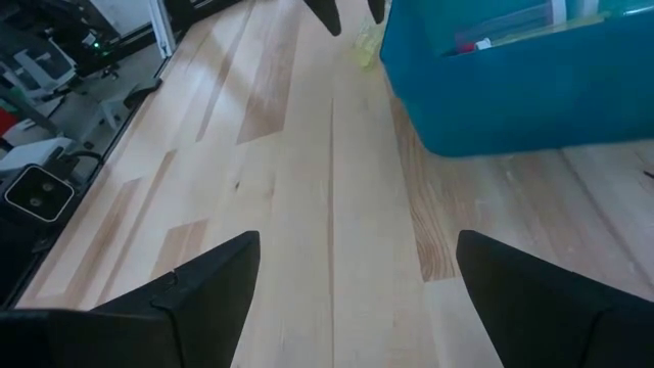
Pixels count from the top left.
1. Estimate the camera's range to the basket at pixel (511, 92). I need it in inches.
5.6 in
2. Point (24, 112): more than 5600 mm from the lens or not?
No
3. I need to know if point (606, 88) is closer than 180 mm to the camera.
Yes
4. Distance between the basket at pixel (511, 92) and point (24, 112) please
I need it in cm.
360.1 cm
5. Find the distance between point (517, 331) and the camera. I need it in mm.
77 mm
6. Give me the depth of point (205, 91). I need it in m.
0.385 m
